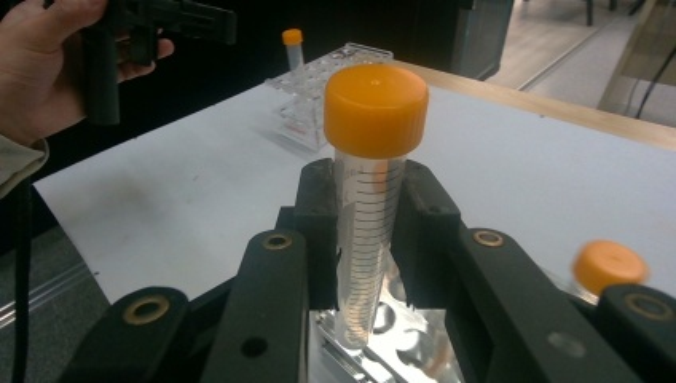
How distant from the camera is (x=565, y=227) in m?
0.305

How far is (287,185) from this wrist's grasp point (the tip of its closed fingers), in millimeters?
272

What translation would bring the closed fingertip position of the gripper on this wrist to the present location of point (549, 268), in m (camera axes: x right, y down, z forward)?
(0.160, 0.055, 0.162)

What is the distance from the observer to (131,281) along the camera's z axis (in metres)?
0.294

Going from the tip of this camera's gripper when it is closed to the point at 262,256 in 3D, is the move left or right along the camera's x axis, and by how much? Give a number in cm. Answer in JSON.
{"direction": "left", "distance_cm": 2.4}

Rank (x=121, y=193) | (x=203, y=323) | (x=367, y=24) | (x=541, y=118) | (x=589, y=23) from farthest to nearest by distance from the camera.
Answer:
(x=589, y=23) > (x=367, y=24) > (x=541, y=118) > (x=121, y=193) > (x=203, y=323)

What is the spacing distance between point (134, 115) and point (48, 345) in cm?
68.7

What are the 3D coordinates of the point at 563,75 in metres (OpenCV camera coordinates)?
(1.384, -0.706, 2.106)

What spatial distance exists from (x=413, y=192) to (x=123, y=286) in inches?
11.78

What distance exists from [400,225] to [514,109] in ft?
1.495

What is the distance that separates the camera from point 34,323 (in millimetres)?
1020

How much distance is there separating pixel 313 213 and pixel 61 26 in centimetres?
26.3

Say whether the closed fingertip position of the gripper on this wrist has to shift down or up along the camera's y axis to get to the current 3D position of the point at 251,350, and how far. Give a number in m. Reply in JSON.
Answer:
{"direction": "down", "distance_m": 0.017}

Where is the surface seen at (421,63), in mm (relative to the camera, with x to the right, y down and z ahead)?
(378, -577, 1558)

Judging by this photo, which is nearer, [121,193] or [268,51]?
[121,193]

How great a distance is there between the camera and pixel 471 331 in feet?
0.227

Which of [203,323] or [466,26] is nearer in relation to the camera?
[203,323]

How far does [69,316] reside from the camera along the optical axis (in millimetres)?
1029

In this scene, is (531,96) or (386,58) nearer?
(386,58)

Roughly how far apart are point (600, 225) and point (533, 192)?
0.062 metres

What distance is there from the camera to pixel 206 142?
0.454 metres

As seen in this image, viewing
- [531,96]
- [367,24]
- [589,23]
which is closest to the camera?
[531,96]

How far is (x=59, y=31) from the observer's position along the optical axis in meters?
0.232

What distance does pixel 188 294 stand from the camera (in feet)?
0.918

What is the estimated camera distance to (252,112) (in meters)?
0.510

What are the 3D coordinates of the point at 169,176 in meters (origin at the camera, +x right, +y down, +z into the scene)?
(-0.197, -0.017, 0.405)

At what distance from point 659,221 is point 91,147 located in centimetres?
119.7
